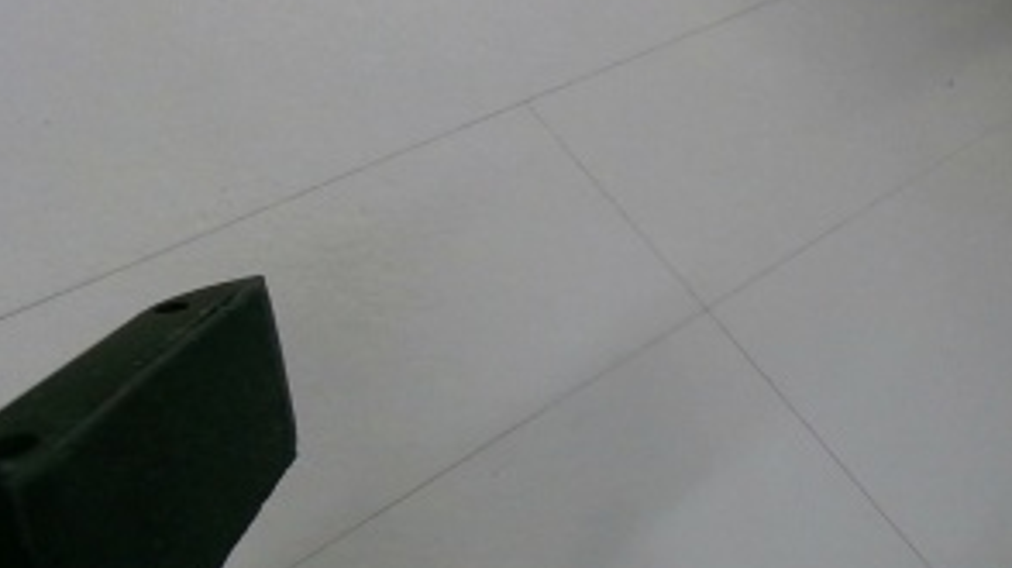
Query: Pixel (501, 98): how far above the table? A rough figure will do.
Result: Approx. 0 inches.
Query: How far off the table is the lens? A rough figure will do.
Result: Approx. 7 inches.
